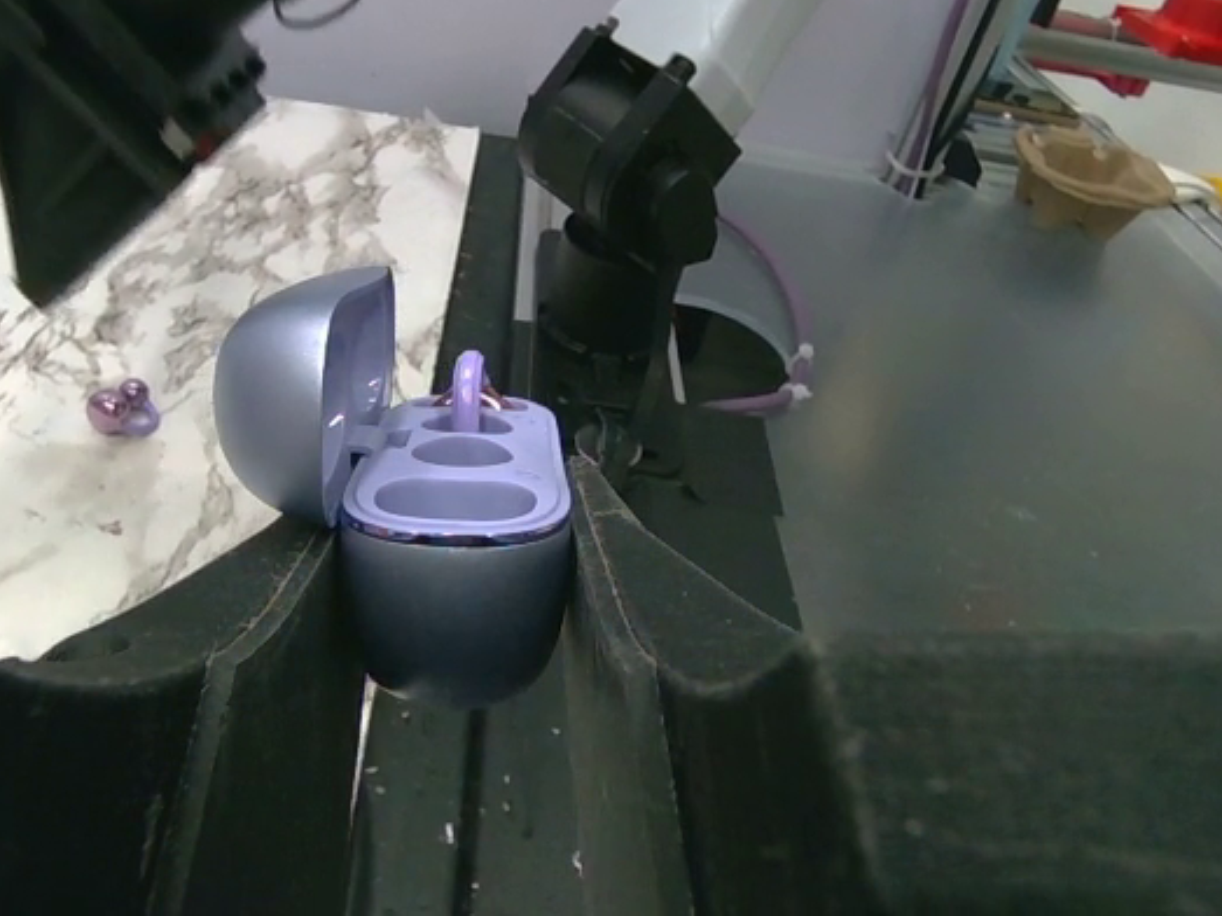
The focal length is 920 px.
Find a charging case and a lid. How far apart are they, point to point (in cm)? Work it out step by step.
Charging case: at (456, 531), depth ≈ 9.7 cm
Lid: at (304, 365), depth ≈ 9.7 cm
Offset across the image ≈ 2.4 cm
Depth offset = 9.7 - 9.7 = 0.0 cm
Straight-line distance = √(offset across the image² + depth offset²) = √(2.4² + 0.0²) = 2.4 cm
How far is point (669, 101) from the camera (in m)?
0.358
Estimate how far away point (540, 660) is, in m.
0.106
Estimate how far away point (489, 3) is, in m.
0.661
